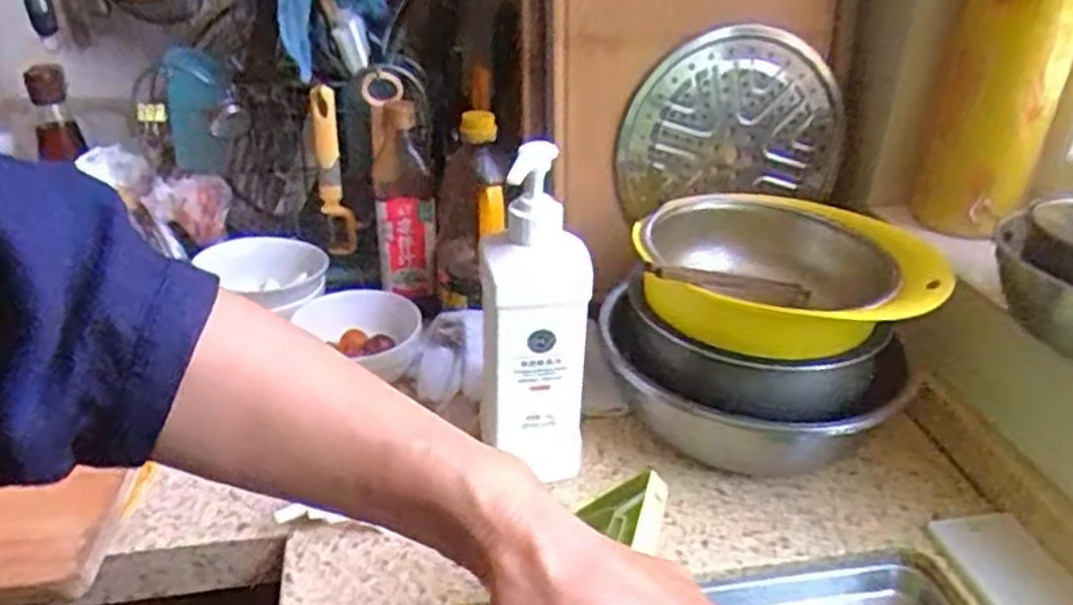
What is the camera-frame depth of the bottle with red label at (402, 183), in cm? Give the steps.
Edge pixels: (389, 71), (414, 299)
Real span parallel to the image plane ≈ 24.7 cm
Span in pixels = sqrt((414 - 389)^2 + (299 - 71)^2) = 229 px
Focal length ≈ 800 px
Distance = focal length * real span / span in pixels = 800 * 24.7 / 229 = 86.3 cm
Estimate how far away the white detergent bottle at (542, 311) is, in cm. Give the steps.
Edge pixels: (540, 139), (540, 480)
Real span parallel to the image plane ≈ 27.5 cm
Span in pixels = 480 - 139 = 341 px
Distance = focal length * real span / span in pixels = 800 * 27.5 / 341 = 64.5 cm
